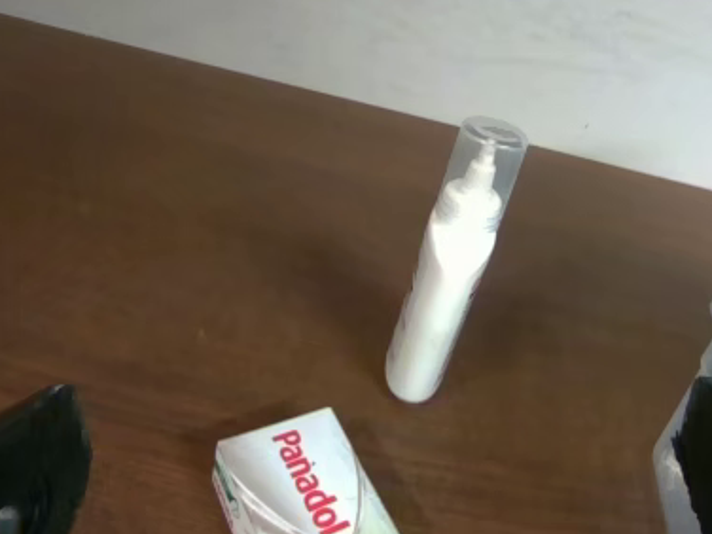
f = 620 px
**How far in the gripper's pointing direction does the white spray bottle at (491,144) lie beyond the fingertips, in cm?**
16.9

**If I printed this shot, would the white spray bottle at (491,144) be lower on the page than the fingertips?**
no

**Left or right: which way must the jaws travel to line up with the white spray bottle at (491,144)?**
right

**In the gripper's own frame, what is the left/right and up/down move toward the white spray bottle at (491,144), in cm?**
right: 4.2, down: 2.2

